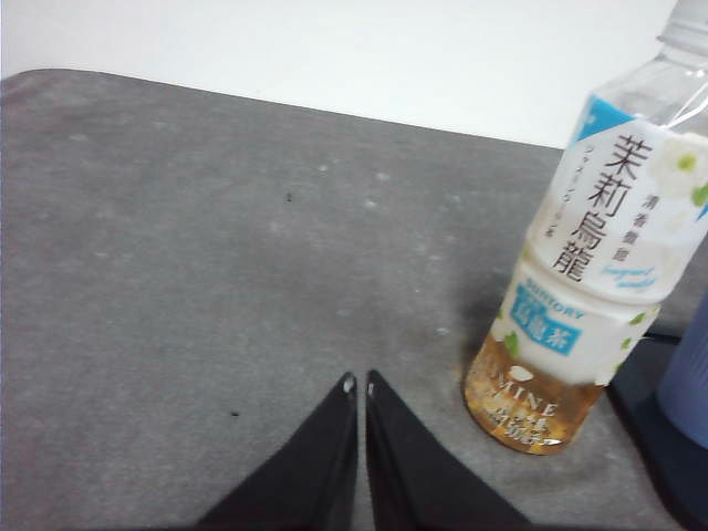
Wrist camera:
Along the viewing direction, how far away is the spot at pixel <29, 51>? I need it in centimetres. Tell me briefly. The depth of the spot at pixel <29, 51> is 62.7 cm.
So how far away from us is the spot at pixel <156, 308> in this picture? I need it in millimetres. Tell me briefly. The spot at pixel <156, 308> sits 307 mm from the camera.
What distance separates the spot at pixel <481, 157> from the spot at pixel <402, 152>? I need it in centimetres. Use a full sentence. Going straight from the spot at pixel <481, 157> to the spot at pixel <402, 152> covers 10.9 cm.
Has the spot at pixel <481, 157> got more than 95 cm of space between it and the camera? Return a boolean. False
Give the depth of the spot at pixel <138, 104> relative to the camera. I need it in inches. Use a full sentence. The spot at pixel <138, 104> appears at a camera distance of 23.1 in.
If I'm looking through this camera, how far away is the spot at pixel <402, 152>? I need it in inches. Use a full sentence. The range from the camera to the spot at pixel <402, 152> is 24.1 in.
